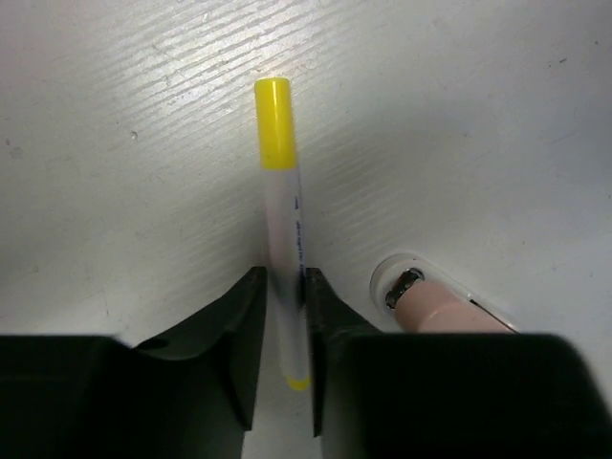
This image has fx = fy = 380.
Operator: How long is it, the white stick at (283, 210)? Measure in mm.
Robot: 128 mm
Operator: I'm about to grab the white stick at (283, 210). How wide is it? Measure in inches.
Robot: 0.5 in
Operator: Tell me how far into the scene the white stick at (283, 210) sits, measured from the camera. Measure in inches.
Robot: 5.6 in
